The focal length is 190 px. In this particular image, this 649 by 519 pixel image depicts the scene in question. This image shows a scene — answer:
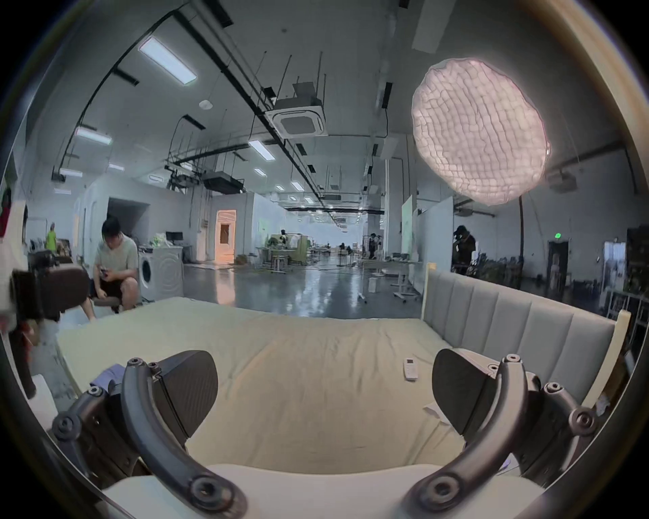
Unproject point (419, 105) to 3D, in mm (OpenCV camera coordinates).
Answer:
(552, -896, 783)

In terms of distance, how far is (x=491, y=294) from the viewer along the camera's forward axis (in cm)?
53.4

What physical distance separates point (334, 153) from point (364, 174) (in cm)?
150.4

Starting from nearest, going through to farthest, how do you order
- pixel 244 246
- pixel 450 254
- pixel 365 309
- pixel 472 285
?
pixel 472 285, pixel 450 254, pixel 365 309, pixel 244 246

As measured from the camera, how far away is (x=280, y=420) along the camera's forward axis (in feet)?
1.287

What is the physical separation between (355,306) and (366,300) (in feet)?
1.470

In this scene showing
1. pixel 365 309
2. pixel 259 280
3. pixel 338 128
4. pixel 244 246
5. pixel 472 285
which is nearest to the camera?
pixel 472 285

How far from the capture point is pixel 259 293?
3567mm

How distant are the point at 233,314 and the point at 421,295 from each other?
357.4cm

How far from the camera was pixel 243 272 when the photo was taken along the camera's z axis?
5.719 metres

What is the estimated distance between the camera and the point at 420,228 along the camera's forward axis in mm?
3855

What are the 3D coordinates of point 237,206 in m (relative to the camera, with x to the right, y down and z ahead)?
(-3.489, -2.127, 7.011)

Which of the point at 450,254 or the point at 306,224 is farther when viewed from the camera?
the point at 306,224

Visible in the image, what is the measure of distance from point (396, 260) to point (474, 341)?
2967mm

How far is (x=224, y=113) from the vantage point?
442.2cm

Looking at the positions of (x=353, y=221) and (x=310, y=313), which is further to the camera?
(x=353, y=221)

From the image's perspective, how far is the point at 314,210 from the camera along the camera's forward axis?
750.5 centimetres

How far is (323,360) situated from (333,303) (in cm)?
249.8

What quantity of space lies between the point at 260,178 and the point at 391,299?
7152 millimetres

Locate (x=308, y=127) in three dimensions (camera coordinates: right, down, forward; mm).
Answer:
(-314, -2577, 3180)

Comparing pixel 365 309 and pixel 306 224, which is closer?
pixel 365 309

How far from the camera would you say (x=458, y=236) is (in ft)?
12.160

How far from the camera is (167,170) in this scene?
544.0 centimetres
